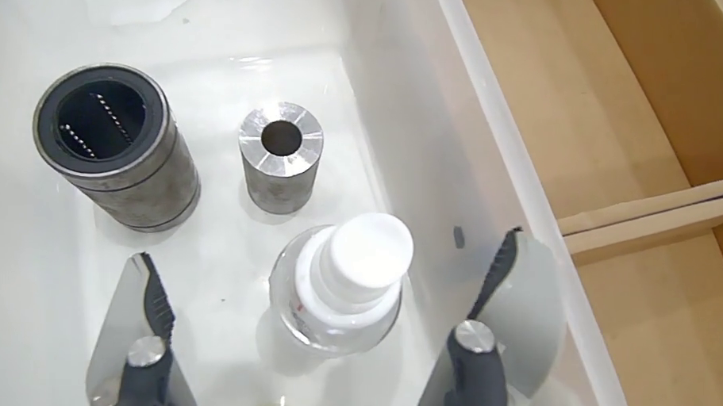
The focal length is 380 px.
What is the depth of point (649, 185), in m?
0.239
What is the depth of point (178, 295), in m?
0.197
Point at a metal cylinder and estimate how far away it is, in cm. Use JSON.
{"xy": [106, 128], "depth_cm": 17.0}
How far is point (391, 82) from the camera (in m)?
0.195
